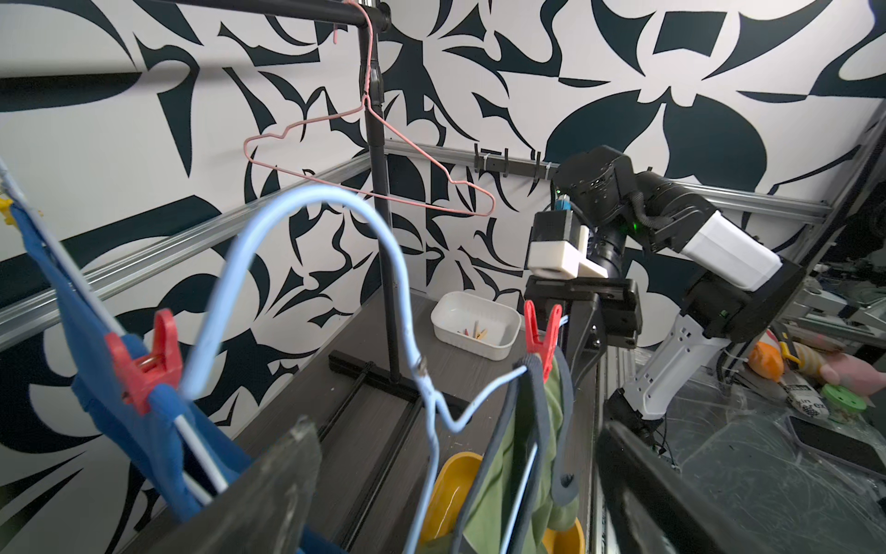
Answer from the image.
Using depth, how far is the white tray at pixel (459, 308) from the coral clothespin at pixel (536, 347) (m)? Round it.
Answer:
The direct distance between the white tray at pixel (459, 308) and the coral clothespin at pixel (536, 347) works out to 0.75 metres.
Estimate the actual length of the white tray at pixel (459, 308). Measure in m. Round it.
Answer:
The estimated length of the white tray at pixel (459, 308) is 0.25 metres.
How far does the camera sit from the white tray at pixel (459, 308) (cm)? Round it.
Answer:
From where the picture was taken, the white tray at pixel (459, 308) is about 98 centimetres away.
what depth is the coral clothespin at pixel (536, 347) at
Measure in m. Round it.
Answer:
From the viewpoint of this photo, the coral clothespin at pixel (536, 347) is 0.23 metres away.
